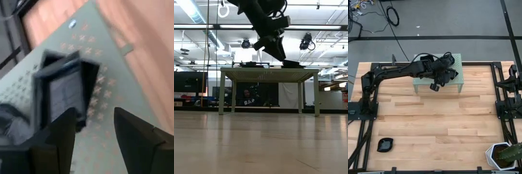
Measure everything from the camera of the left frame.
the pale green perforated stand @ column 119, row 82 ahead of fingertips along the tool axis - 3.4 centimetres.
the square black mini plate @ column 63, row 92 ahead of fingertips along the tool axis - 3.5 centimetres.
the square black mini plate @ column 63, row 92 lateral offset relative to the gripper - 2.6 centimetres left.
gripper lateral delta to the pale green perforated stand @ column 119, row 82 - 2.3 centimetres right.
